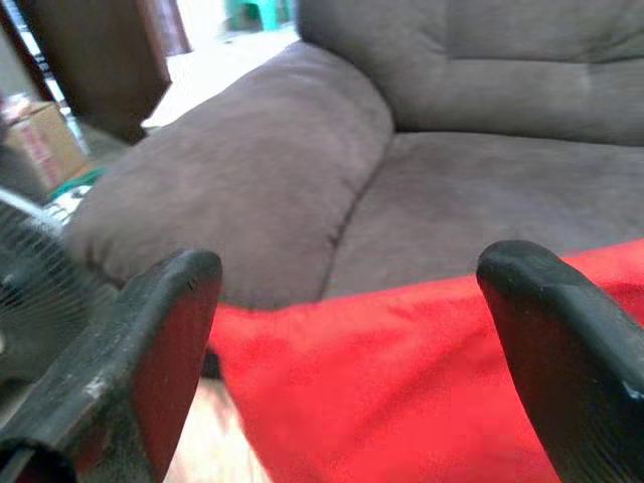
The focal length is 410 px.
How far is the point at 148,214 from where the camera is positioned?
1.246 feet

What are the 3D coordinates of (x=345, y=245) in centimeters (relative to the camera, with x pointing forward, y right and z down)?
(50.0, 2.4, 0.3)

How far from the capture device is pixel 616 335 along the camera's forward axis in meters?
0.062

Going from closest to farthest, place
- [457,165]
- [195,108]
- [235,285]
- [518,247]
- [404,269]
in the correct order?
1. [518,247]
2. [235,285]
3. [404,269]
4. [195,108]
5. [457,165]

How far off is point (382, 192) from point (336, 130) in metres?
0.106

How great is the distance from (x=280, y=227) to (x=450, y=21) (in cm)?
49.7

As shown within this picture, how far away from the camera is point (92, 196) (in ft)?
1.346

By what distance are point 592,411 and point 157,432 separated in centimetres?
6.9

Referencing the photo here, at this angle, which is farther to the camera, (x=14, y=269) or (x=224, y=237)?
(x=14, y=269)

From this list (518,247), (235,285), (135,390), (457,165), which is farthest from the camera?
(457,165)

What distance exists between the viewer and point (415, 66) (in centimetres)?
70.8

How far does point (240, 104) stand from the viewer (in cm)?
51.6

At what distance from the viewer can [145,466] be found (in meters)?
0.064

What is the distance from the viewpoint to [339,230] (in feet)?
1.551

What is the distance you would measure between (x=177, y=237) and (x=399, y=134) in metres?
0.467

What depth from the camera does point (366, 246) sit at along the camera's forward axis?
1.616 ft

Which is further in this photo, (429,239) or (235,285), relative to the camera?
(429,239)

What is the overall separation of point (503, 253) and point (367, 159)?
0.489 m

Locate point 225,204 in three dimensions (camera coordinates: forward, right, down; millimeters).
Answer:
(398, -97, -37)

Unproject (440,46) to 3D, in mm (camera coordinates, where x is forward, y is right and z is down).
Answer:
(681, 193, -330)

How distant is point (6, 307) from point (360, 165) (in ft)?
1.573

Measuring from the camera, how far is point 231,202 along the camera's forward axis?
402mm

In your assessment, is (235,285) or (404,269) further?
(404,269)
